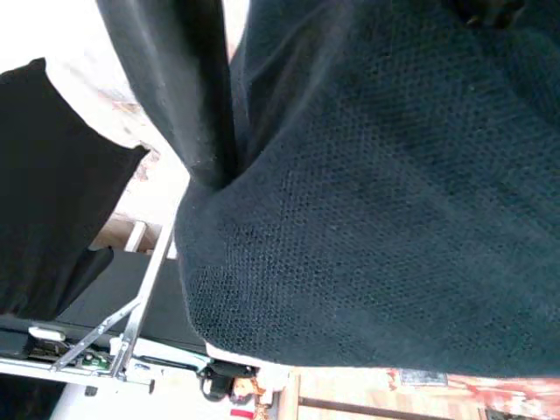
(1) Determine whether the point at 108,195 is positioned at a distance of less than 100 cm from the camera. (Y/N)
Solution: Y
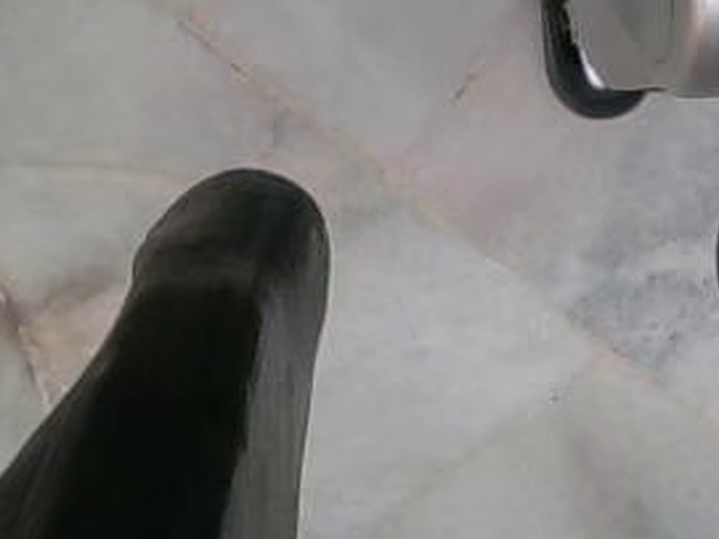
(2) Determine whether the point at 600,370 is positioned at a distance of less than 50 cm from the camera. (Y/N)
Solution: N
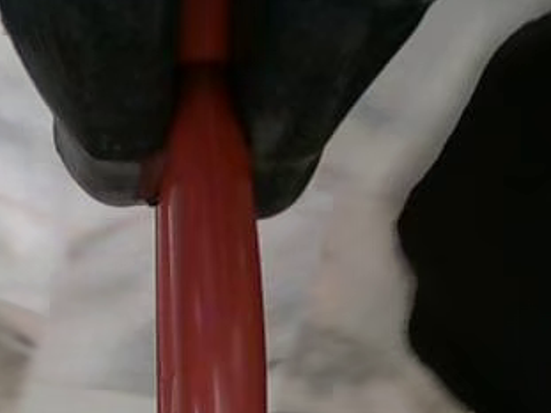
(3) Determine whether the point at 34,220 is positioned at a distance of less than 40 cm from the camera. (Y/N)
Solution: N
